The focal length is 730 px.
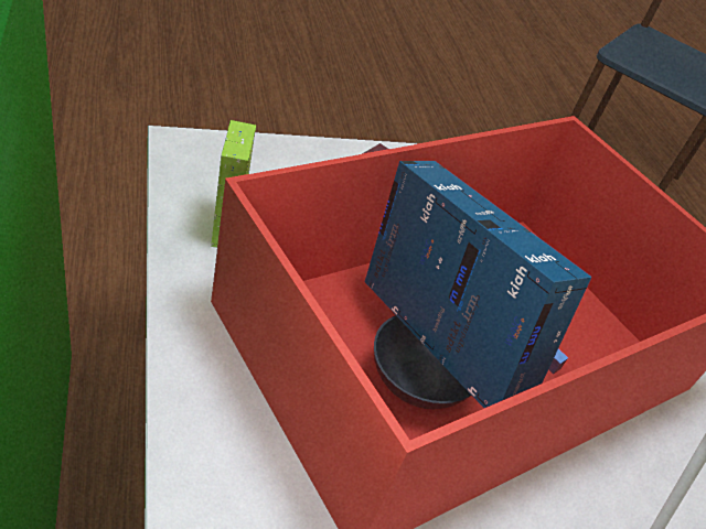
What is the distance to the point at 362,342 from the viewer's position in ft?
3.338

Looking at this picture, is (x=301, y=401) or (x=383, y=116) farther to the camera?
(x=383, y=116)

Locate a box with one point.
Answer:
[472, 282]

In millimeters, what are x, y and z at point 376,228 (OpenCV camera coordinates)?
(35, -53, 1081)

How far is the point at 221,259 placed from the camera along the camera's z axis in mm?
941

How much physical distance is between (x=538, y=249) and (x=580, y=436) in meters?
0.292

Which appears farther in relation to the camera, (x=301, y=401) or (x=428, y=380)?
(x=428, y=380)

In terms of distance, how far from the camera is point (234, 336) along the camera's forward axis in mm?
965

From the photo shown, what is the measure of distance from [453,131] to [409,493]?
2.153 m

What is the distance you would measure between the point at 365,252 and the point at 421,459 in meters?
0.476

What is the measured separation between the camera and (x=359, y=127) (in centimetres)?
261.8

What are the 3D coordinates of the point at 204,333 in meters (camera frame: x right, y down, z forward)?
(-0.198, 0.092, 0.973)

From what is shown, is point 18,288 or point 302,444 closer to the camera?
point 302,444

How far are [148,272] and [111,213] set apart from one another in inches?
43.01

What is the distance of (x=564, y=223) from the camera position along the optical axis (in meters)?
1.218

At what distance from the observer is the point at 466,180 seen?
1113 millimetres

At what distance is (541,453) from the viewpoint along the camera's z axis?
2.950 ft

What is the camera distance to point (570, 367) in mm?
1069
